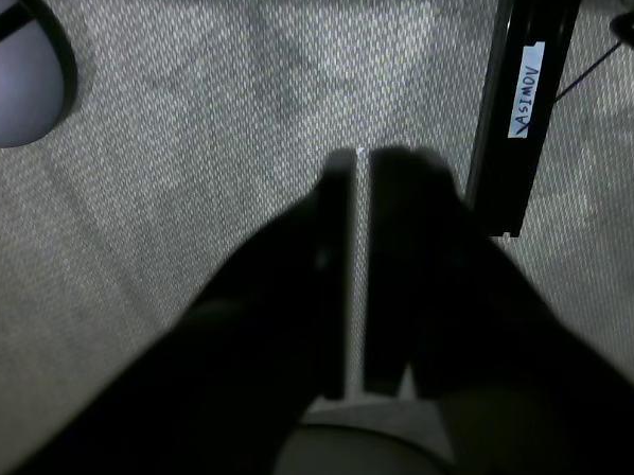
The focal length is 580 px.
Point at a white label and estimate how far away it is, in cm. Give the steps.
Position in the image: (530, 86)
Opposite edges: (517, 138), (535, 41)
Apparent size = √((535 − 517)² + (138 − 41)²) = 99 px
True size ≈ 9.9 cm
Depth = focal length × true size ÷ apparent size = 580 × 9.9 ÷ 99 = 58.0 cm
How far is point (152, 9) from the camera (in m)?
0.535
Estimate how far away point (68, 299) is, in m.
0.812
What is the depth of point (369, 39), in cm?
54.1
